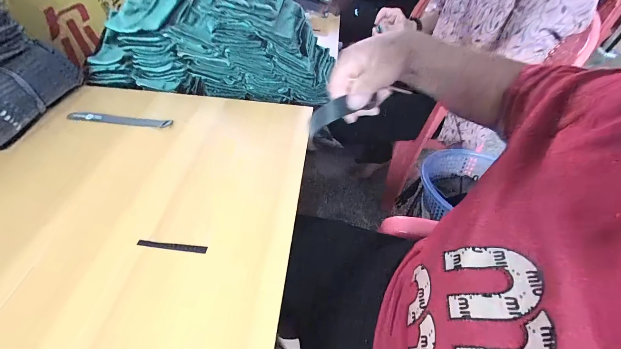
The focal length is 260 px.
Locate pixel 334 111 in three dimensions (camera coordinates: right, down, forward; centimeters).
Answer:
(2.3, -6.3, 26.4)

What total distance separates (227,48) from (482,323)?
0.586 m

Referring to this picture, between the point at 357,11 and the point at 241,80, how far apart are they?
93.5 centimetres

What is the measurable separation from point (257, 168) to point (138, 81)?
13.10 inches

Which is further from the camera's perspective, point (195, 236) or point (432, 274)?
point (195, 236)

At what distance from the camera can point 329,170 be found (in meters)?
0.934

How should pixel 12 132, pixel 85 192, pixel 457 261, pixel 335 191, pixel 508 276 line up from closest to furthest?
1. pixel 508 276
2. pixel 457 261
3. pixel 12 132
4. pixel 85 192
5. pixel 335 191

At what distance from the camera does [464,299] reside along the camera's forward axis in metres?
0.179

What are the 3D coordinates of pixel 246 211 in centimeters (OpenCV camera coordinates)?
(-14.9, 8.5, 61.2)

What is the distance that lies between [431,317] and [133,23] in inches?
29.28

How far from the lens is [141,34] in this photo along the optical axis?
0.538 m

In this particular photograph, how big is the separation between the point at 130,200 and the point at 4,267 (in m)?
0.203

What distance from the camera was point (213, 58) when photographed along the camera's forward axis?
0.564 m

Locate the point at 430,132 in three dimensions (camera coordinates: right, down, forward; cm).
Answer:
(35.7, -12.4, 79.0)

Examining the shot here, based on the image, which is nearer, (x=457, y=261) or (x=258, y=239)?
(x=457, y=261)

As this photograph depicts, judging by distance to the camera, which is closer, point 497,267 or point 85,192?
point 497,267

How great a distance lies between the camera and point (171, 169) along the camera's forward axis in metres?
0.569

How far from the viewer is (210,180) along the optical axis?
0.589m

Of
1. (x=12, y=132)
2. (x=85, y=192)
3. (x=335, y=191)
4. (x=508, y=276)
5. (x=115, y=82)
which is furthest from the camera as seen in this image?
(x=335, y=191)

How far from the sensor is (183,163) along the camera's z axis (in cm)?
56.9

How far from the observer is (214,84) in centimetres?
62.5

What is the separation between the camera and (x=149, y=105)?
0.525m

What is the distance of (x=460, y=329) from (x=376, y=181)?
796 mm
